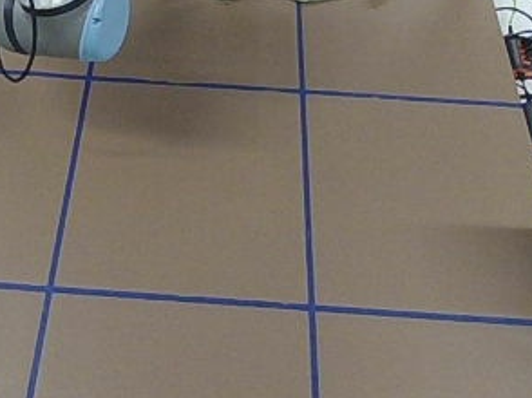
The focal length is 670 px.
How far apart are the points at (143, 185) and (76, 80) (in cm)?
25.8
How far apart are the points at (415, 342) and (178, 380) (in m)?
0.351
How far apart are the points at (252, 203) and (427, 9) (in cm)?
58.1
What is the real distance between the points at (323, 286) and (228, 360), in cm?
18.6
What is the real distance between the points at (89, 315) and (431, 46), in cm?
81.9
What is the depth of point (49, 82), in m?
1.248
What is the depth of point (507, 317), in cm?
99.8
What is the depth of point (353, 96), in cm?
123.3
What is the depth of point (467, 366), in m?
0.958
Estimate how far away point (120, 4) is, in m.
0.920
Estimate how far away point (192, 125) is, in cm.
119.3
